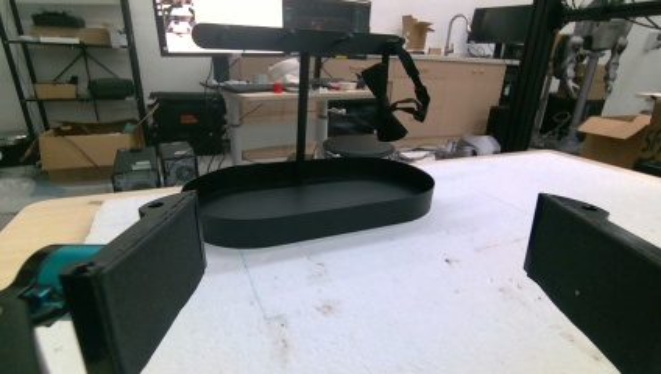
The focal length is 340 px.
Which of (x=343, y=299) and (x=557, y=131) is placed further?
(x=557, y=131)

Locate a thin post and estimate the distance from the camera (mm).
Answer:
[301,109], 424 mm

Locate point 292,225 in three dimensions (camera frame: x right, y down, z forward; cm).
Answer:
(-3.6, 3.5, 31.6)

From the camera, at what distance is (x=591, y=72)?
2.901 meters

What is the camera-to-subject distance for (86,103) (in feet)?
8.638

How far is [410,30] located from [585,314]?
339.4 centimetres

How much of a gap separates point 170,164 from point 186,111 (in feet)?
3.751

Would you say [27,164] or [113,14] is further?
[113,14]

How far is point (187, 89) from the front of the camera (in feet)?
9.299

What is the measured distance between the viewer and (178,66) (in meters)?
2.749

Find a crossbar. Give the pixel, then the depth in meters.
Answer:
(296, 39), 0.376 meters

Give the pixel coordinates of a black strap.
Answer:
(413,75)

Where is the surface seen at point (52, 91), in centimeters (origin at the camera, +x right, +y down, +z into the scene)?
(-196.9, -67.9, 237.2)

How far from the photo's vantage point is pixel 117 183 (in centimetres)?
135.0

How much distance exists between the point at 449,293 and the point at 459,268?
0.039m

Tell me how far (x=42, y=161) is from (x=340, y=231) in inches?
99.50

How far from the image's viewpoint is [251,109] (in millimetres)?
2145

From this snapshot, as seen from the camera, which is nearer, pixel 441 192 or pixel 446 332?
pixel 446 332

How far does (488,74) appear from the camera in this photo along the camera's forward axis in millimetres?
3096

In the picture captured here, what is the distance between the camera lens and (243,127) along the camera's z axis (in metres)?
2.030
